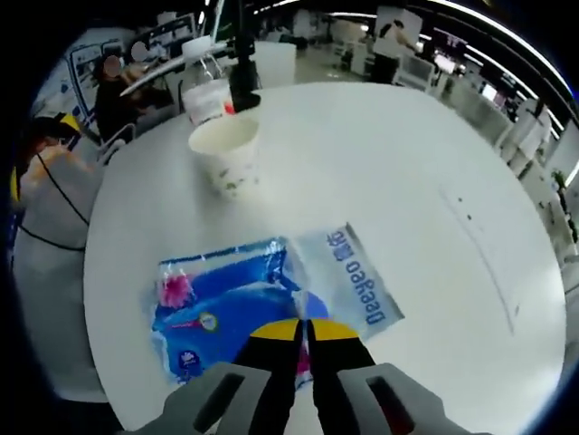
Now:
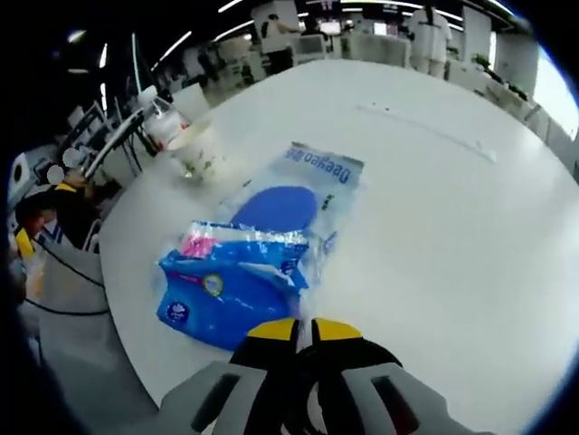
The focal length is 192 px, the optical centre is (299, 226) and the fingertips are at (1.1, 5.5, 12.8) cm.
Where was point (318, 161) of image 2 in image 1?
[360, 282]
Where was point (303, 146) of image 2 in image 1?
[356, 240]
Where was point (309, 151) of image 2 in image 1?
[358, 258]
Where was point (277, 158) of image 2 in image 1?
[317, 233]
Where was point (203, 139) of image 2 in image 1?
[234, 155]
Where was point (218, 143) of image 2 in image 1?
[255, 161]
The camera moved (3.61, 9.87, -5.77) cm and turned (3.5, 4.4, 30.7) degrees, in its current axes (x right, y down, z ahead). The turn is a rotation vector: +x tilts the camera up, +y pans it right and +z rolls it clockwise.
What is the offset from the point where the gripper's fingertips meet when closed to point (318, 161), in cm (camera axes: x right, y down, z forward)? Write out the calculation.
Same point in image 1: (360, 282)
Lens distortion: small
With the camera's turn undone = (360, 282) rotated by (-3.5, -4.4, -30.7) degrees = (368, 258)
Shift in y = 258 - 161 = 97 px
Pixels from centre = 258 - 226 = 32 px
Depth = (focal length * move down - pixels from centre * move ahead) / shift = (192 * 9.87 - 32 * (-5.77)) / 97 = (1895.04 - (-184.64)) / 97 = 2079.68 / 97 = 21.4 cm
Right of the camera: about 2.2 cm
Down from the camera: about -7.6 cm
Offset = (right, down, depth) - fingertips = (2.2, -7.6, 21.4) - (1.1, 5.5, 12.8) = (1.1, -13.1, 8.6) cm
Is that point where the fingertips would close? no
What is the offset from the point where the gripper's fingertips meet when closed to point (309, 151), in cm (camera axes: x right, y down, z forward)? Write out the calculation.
Same point in image 1: (358, 258)
Lens distortion: small
With the camera's turn undone = (358, 258) rotated by (-3.5, -4.4, -30.7) degrees = (354, 238)
Shift in y = 238 - 151 = 87 px
Pixels from centre = 238 - 226 = 12 px
Depth = (focal length * move down - pixels from centre * move ahead) / shift = (192 * 9.87 - 12 * (-5.77)) / 87 = (1895.04 - (-69.24)) / 87 = 1964.28 / 87 = 22.6 cm
Right of the camera: about 1.2 cm
Down from the camera: about -9.3 cm
Offset = (right, down, depth) - fingertips = (1.2, -9.3, 22.6) - (1.1, 5.5, 12.8) = (0.1, -14.8, 9.8) cm
Is that point where the fingertips would close? no
